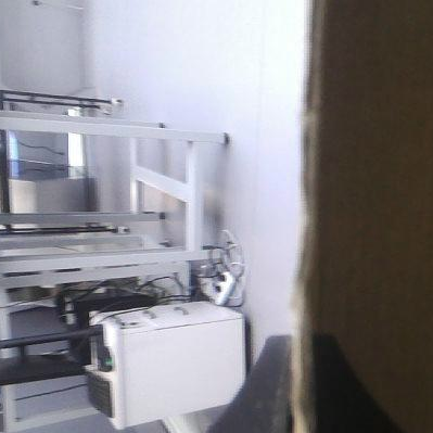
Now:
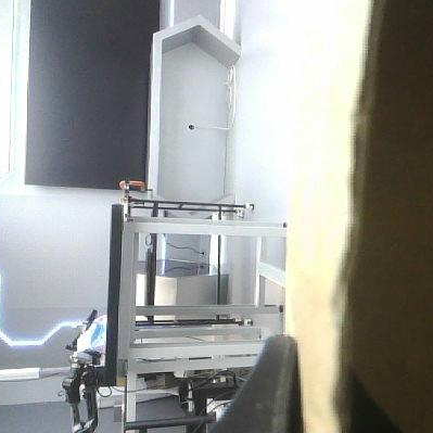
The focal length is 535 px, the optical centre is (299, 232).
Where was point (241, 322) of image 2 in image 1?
[115, 230]
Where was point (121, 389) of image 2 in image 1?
out of view
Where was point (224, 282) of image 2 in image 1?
[90, 187]
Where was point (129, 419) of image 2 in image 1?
[3, 336]
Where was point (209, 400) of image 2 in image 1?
[94, 313]
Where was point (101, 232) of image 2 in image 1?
out of view
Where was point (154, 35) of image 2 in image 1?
out of view
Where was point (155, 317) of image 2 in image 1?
[14, 225]
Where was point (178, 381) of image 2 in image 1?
[48, 292]
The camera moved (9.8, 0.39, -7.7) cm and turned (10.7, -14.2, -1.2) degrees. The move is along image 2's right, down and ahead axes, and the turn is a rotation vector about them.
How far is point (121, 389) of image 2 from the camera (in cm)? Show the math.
Same point in image 1: out of view, so can't triangulate
Depth: about 271.9 cm
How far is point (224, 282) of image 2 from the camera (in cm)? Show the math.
Same point in image 1: (90, 187)
Lens distortion: small
Corrected for the turn = (90, 187) rotated by (-10.7, 14.2, 1.2) degrees = (232, 285)
Shift in x = 232 - 224 = 8 px, too small to triangulate
Depth: about 465.9 cm
